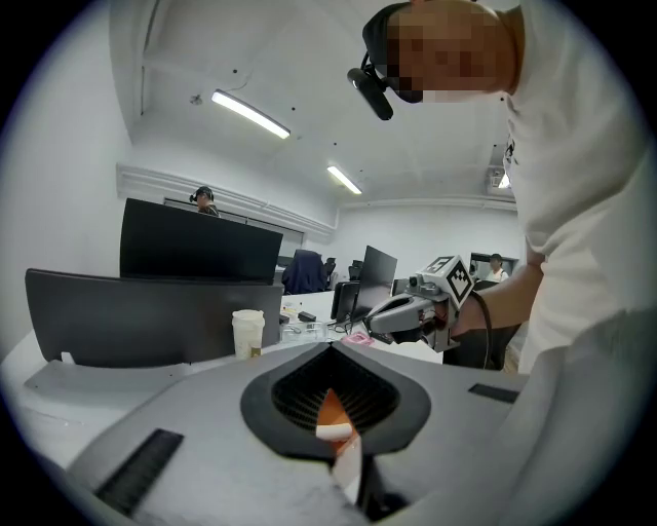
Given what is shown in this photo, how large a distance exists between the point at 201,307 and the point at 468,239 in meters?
4.33

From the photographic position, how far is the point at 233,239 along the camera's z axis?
54.7 cm

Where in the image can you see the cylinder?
(334, 434)

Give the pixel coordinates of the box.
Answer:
[331,410]

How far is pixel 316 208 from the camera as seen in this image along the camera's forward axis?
4.34m

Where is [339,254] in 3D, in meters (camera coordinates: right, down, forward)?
(0.304, -0.285, 4.756)

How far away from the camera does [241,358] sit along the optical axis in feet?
1.20

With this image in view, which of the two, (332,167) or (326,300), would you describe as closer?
(326,300)

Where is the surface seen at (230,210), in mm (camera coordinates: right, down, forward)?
(-2191, -1184, 2988)

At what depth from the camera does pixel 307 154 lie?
3.06m

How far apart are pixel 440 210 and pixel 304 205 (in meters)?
3.50

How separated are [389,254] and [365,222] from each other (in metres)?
1.17

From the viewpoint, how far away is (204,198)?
4.984 ft

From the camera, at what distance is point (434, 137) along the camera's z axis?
6.537 feet

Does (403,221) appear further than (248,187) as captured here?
Yes

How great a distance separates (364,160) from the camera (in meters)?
3.10

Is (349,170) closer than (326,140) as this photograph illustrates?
No

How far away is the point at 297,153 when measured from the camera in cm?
304.0

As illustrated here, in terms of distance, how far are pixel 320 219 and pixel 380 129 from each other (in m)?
2.80
